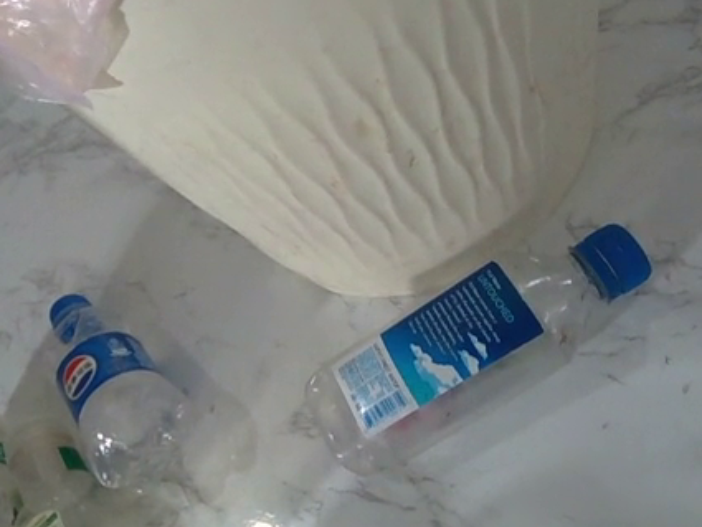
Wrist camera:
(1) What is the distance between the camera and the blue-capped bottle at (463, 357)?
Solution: 0.281 meters
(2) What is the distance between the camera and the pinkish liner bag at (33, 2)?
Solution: 0.160 meters
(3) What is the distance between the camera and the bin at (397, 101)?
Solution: 0.222 meters
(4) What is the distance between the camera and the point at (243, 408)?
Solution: 0.374 meters
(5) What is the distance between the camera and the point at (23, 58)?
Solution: 0.180 meters
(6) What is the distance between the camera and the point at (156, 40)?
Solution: 0.177 meters
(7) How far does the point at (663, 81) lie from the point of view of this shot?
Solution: 0.363 meters
